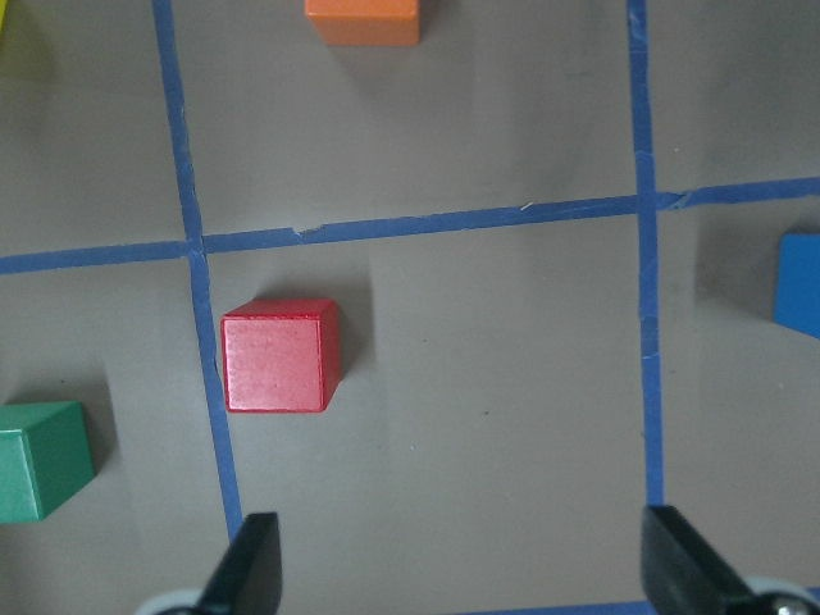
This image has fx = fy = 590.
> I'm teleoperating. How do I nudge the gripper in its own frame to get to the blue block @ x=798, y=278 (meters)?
right: 0.185 m, up: 0.060 m, forward: 0.148 m
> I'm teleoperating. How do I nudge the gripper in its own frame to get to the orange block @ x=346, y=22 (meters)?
left: 0.042 m, up: 0.177 m, forward: 0.126 m
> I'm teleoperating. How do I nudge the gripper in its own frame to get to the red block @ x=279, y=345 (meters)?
left: 0.076 m, up: 0.029 m, forward: 0.127 m
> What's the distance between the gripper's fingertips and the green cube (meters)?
0.254 m
